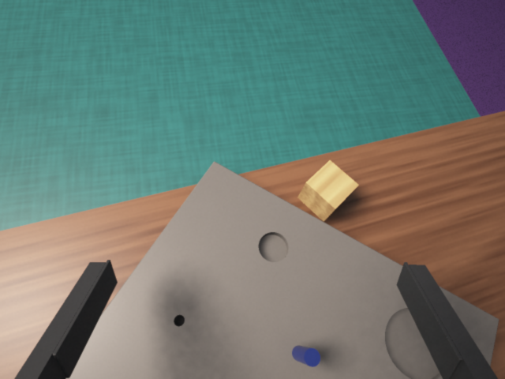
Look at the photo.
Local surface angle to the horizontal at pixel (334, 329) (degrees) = 0°
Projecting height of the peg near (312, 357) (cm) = 2 centimetres
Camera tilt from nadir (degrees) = 25°
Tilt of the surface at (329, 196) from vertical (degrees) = 89°
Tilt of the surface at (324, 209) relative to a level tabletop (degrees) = 90°
